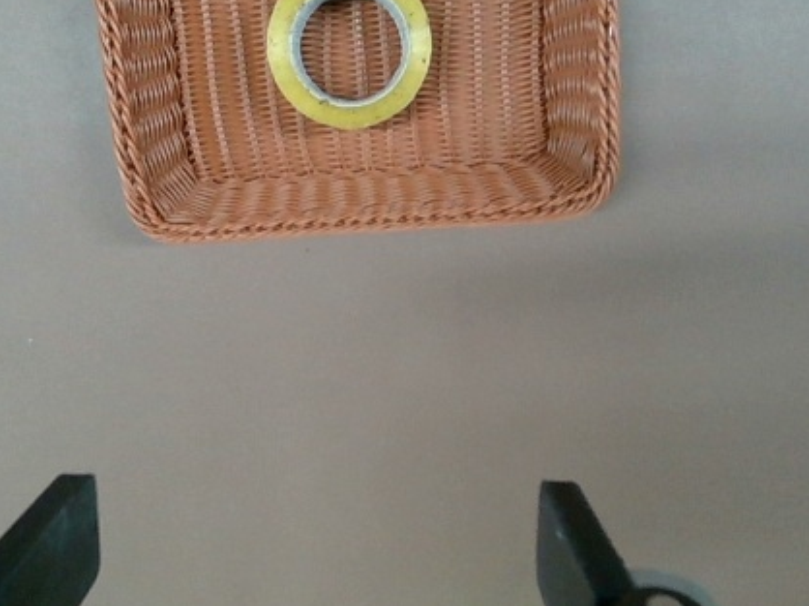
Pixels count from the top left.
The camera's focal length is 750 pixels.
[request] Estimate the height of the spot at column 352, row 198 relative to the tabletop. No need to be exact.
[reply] About 32 mm
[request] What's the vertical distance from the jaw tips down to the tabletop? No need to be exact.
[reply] About 435 mm
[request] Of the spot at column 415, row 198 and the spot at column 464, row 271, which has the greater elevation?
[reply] The spot at column 415, row 198
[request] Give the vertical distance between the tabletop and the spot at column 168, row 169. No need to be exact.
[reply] About 29 mm
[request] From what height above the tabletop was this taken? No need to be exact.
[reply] About 585 mm
